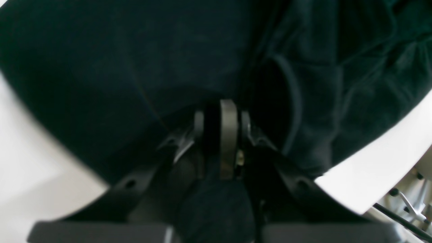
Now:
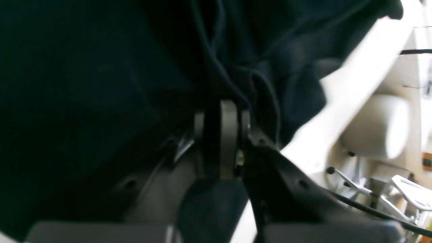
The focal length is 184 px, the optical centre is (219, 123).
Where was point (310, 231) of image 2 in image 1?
on the gripper
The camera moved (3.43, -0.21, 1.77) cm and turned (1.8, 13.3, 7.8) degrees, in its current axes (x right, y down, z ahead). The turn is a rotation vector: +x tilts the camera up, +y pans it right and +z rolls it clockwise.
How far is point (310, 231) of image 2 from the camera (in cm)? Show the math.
Same point in image 1: it moves with the camera, so can't triangulate
Estimated depth ≈ 3.9 cm
